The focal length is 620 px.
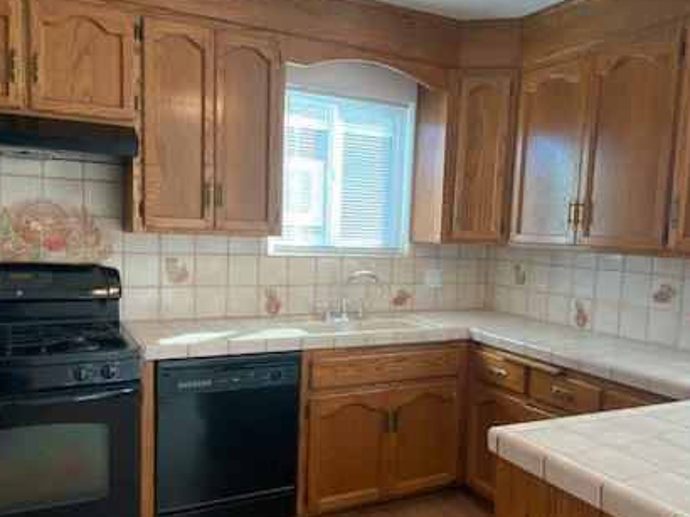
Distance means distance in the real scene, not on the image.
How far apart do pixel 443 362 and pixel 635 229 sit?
3.44ft

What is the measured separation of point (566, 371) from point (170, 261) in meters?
1.81

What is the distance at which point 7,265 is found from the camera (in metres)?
2.58

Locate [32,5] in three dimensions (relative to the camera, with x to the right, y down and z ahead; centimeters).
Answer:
(-113, -92, 238)

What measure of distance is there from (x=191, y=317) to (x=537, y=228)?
171 centimetres

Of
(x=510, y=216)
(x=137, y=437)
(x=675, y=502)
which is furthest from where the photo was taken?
(x=510, y=216)

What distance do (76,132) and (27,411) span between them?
100 centimetres

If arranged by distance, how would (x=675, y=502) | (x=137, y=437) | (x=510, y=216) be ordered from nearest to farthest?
(x=675, y=502) → (x=137, y=437) → (x=510, y=216)

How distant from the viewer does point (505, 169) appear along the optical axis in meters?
3.10

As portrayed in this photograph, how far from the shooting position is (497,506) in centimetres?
137

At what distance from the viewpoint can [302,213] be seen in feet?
10.5

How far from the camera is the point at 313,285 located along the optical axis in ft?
10.5

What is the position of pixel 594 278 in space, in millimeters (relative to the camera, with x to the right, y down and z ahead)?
(1244, 101, 2979)

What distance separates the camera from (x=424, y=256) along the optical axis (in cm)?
348

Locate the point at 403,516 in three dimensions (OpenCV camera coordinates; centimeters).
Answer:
(27, 120, 282)

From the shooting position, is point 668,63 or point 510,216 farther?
point 510,216

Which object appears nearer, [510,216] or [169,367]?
[169,367]

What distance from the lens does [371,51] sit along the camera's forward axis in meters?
2.98

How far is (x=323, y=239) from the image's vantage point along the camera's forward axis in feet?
10.7

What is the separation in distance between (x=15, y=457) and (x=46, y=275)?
0.77m

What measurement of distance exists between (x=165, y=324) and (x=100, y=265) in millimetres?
373

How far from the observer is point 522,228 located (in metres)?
3.03

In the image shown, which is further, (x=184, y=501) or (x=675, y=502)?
(x=184, y=501)
